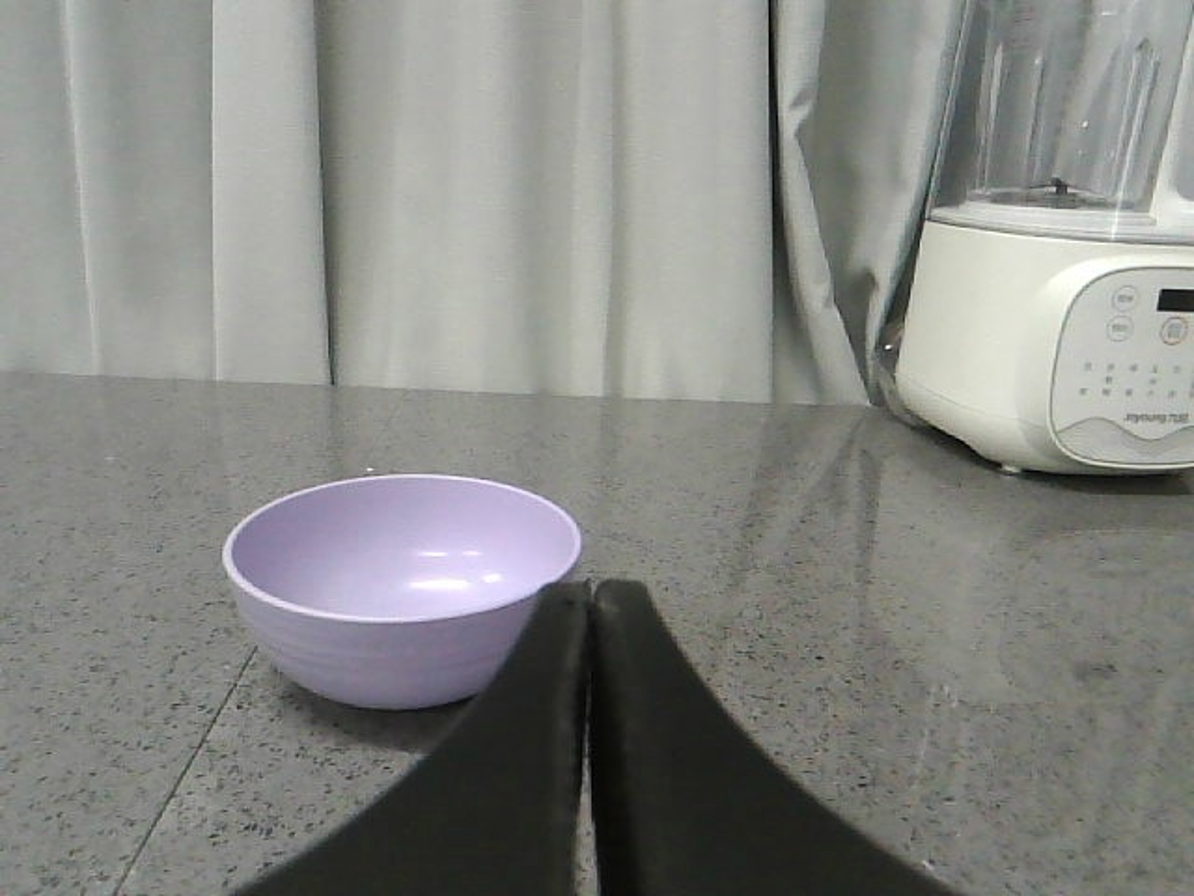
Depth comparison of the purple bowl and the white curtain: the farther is the white curtain.
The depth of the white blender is fifty-nine centimetres.
